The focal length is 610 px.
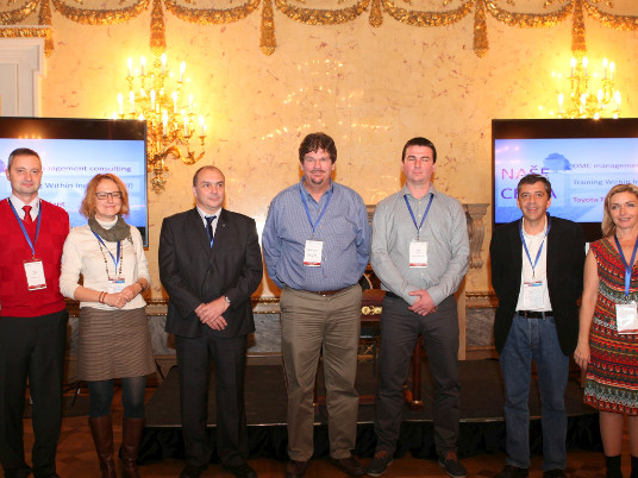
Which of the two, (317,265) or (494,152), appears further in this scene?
(494,152)

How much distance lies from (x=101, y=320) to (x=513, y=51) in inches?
175

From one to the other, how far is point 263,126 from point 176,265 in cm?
260

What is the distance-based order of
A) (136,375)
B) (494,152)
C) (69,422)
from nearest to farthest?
(136,375), (69,422), (494,152)

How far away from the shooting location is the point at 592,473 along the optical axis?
3.20 metres

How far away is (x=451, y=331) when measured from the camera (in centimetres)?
311

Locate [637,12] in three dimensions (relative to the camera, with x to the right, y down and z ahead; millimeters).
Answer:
(2887, -2054, 5695)

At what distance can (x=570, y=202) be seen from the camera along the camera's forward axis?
532cm

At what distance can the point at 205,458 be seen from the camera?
3138 mm

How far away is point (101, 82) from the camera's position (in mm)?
5355

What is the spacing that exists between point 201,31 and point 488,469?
421cm

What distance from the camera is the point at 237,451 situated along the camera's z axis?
3149mm

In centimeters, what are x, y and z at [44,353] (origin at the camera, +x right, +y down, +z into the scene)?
(-129, 54, 283)

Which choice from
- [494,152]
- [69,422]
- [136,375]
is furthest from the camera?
[494,152]

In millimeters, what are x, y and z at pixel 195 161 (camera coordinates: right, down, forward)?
(-1089, -686, 5388)

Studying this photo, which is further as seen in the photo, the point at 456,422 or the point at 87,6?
the point at 87,6

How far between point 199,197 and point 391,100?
2.92 meters

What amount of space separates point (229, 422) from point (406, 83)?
3583 mm

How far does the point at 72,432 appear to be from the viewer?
12.8 ft

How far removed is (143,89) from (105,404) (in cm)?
321

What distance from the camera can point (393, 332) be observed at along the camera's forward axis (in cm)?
313

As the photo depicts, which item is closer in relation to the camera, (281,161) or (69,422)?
(69,422)

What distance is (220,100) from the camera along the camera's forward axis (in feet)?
17.7
